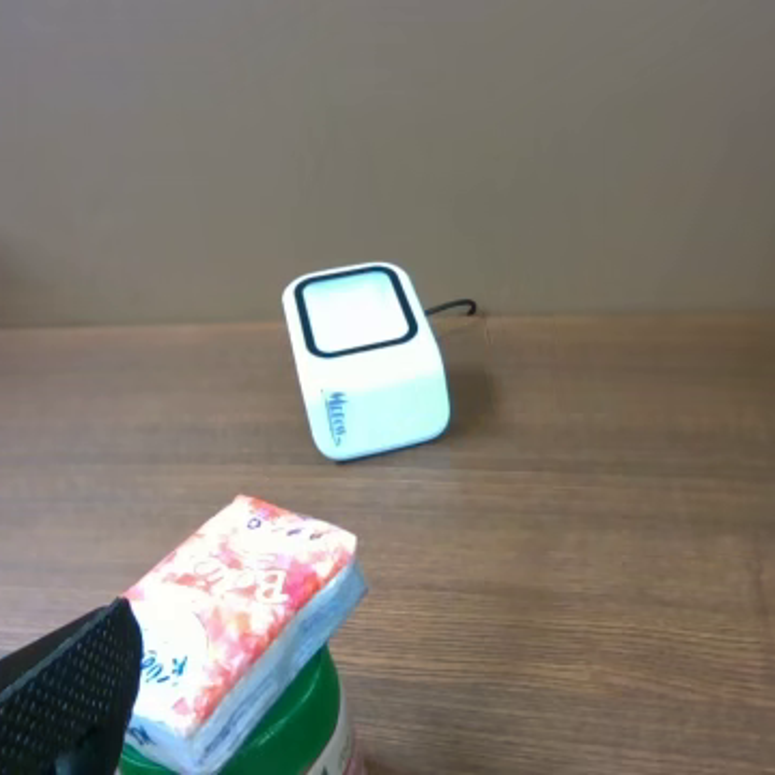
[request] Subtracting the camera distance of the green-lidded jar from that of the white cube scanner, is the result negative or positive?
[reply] positive
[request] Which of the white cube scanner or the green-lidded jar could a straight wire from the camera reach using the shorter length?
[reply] the green-lidded jar
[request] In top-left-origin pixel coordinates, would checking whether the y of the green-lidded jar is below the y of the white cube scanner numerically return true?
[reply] no
